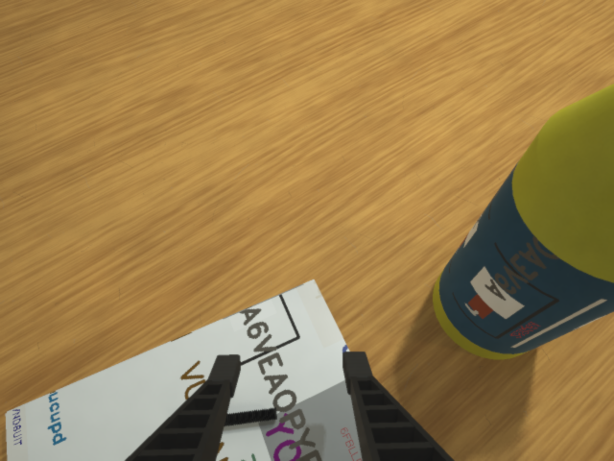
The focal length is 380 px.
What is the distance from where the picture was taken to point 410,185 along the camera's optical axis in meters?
0.281

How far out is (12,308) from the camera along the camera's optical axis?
0.240 metres

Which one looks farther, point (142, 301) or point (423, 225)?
point (423, 225)

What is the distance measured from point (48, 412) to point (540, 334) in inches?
9.70

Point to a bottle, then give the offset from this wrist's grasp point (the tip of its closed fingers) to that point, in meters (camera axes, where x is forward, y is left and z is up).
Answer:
(539, 242), offset (-0.019, -0.086, 0.047)

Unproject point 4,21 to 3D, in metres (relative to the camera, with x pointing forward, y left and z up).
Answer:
(0.402, 0.323, 0.223)

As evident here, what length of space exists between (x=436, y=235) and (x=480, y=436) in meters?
0.121

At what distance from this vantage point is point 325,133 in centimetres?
30.9

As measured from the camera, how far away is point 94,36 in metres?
0.385

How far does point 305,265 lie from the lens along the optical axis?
25.0cm

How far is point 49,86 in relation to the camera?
34.7 centimetres

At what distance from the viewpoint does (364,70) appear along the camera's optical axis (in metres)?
0.347

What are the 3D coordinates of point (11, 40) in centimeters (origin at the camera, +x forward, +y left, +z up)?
(38.5, 30.2, 19.3)

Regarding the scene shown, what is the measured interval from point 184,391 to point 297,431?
6.3 centimetres

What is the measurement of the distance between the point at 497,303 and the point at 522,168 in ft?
0.211

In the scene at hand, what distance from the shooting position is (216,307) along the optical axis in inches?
9.34

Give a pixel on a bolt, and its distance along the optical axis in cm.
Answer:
(250,417), 18.6 cm

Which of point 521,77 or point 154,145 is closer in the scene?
point 154,145

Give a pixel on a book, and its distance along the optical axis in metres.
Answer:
(160, 378), 0.204 metres

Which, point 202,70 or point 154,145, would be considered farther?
point 202,70
